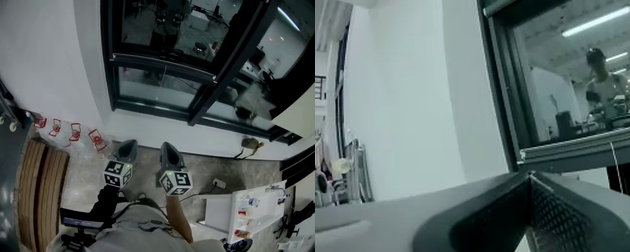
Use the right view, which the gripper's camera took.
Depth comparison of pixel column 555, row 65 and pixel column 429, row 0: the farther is pixel column 429, row 0.
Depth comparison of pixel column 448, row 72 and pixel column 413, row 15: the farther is pixel column 413, row 15.
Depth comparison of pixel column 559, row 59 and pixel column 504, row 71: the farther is pixel column 504, row 71.
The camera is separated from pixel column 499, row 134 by 78.8 cm.
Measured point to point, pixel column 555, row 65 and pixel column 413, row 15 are 74.7 cm apart.
